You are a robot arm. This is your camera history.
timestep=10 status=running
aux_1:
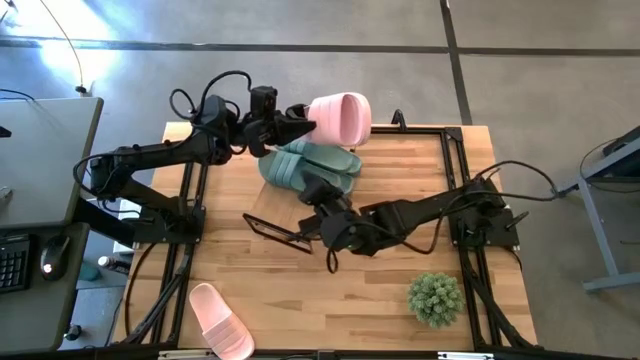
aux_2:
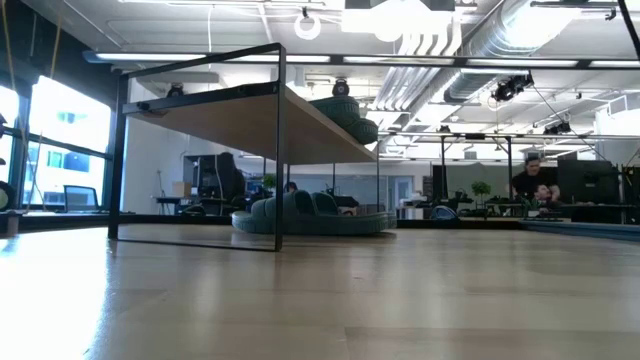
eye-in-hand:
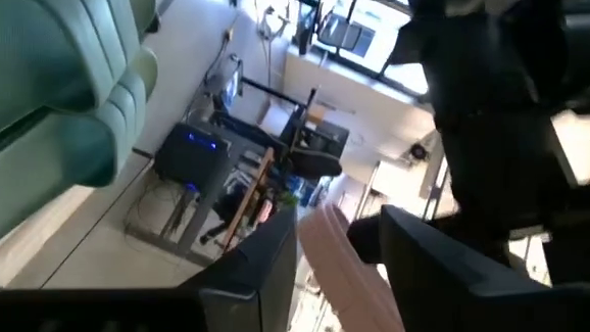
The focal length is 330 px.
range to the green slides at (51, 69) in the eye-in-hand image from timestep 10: 0.23 metres.
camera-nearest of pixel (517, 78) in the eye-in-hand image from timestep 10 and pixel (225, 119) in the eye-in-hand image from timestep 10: Pixel (517, 78) in the eye-in-hand image from timestep 10.
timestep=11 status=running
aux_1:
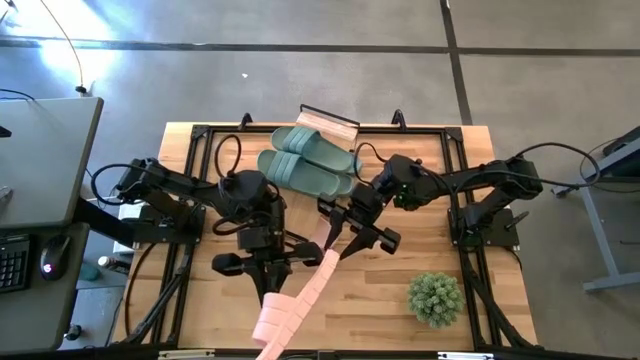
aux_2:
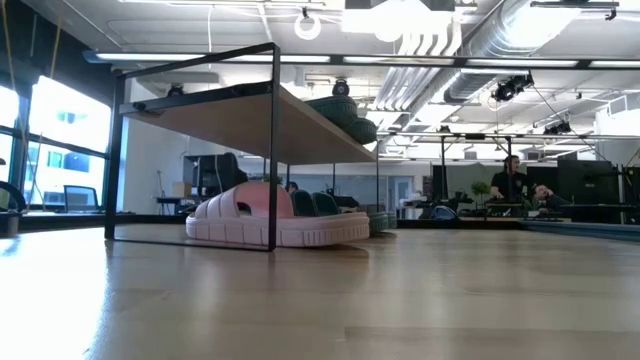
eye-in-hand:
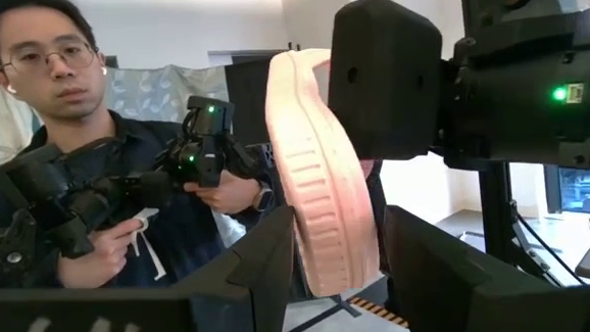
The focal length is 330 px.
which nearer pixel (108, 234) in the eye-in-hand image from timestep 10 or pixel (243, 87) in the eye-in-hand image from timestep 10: Pixel (108, 234) in the eye-in-hand image from timestep 10.
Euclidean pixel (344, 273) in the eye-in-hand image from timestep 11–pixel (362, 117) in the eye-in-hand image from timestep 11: 0.06 metres.
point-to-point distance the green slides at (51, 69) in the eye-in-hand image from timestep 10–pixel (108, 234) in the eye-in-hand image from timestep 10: 2.96 metres.
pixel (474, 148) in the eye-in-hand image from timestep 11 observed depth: 0.15 metres.
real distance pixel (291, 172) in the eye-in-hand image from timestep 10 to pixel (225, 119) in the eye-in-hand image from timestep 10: 0.88 metres.
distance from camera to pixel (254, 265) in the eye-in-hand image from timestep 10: 0.07 metres.
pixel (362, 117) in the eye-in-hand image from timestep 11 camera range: 0.13 metres.
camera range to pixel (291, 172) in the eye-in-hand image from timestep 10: 3.45 metres.
